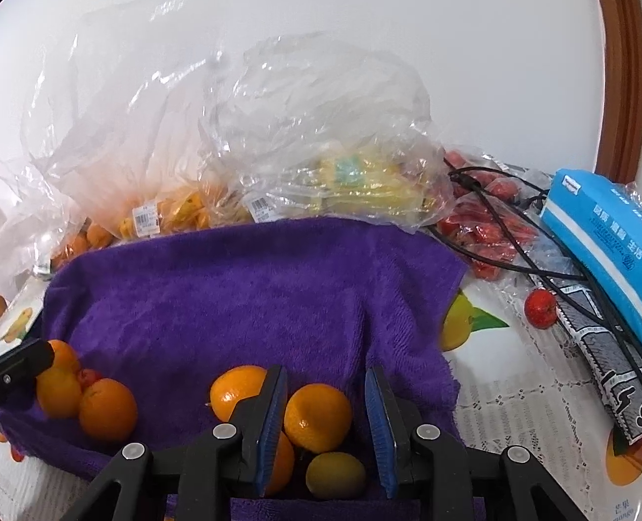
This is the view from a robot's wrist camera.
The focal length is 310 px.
Query: Work out how far the surface at [312, 73] is from the camera's viewpoint. Give it in inches.
Result: Looking through the camera, the surface at [312, 73] is about 6.9 inches away.
Query: The surface at [296, 182] and the surface at [438, 51]: which of them is farther from the lens?
Result: Of the surface at [296, 182] and the surface at [438, 51], the one sitting further away is the surface at [438, 51].
Query: What's the distance to the surface at [317, 445] from the camera position in inches?
Result: The depth of the surface at [317, 445] is 4.5 inches.
Query: What's the camera's distance to the surface at [109, 393] in inches?
Result: Looking through the camera, the surface at [109, 393] is about 5.2 inches away.
